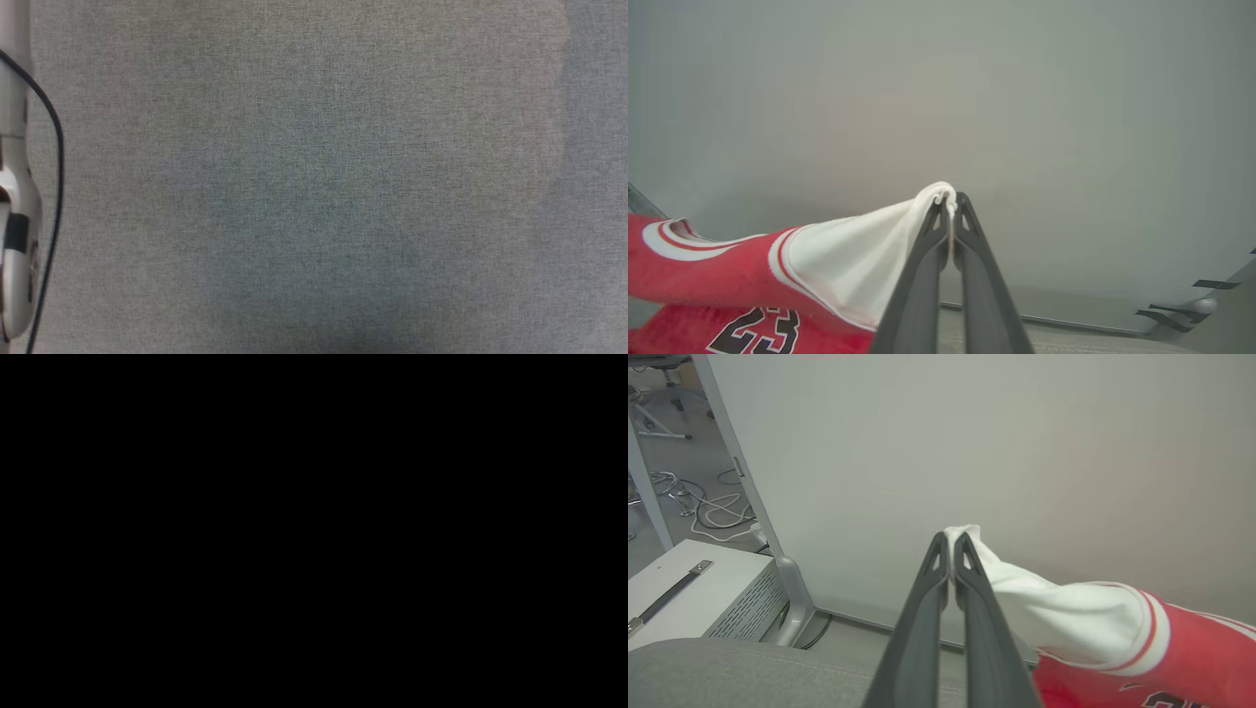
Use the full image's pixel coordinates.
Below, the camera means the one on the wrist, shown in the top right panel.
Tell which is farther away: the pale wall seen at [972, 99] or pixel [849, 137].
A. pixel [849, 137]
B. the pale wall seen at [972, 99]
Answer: A
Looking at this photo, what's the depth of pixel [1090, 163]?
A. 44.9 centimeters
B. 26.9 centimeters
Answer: B
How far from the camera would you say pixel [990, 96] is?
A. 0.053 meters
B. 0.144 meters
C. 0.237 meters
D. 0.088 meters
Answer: C
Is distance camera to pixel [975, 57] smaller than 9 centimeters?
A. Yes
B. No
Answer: B
